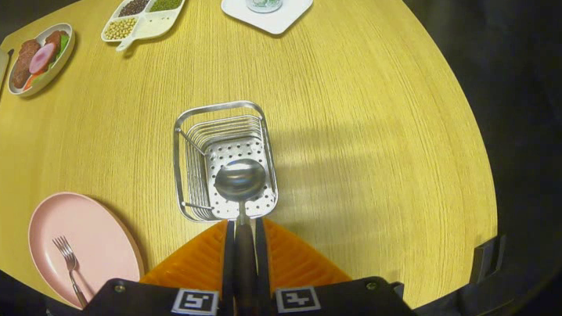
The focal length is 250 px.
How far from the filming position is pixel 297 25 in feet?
1.19

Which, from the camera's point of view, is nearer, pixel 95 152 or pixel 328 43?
pixel 95 152

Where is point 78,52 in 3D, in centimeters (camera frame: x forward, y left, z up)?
(34.3, 40.9, 23.1)

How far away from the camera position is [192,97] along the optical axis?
319mm

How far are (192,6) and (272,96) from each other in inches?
11.47

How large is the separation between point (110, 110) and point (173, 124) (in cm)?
11.7

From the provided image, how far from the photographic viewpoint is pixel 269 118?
0.31 meters

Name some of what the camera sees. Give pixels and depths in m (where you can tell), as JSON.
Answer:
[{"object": "white coaster", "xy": [286, 14], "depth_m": 0.360}, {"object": "metal fork", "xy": [71, 265], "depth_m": 0.227}, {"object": "metal spoon", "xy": [241, 181]}, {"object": "pink plate", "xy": [99, 226], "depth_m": 0.247}, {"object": "wooden table", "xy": [365, 144], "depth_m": 0.299}, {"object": "wire cutlery holder", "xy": [225, 122]}]

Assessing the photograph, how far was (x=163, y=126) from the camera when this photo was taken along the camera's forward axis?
303 millimetres

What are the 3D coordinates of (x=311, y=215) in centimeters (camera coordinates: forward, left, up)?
(27.3, -3.4, -7.4)

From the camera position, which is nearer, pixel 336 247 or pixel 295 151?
pixel 336 247

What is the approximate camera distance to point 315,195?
0.28 metres

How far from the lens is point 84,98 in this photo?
1.026 ft

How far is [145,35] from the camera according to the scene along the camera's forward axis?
33.6cm

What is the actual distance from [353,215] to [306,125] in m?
0.14

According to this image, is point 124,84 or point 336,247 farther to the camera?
point 124,84

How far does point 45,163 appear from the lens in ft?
0.89

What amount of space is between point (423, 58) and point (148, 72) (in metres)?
0.46
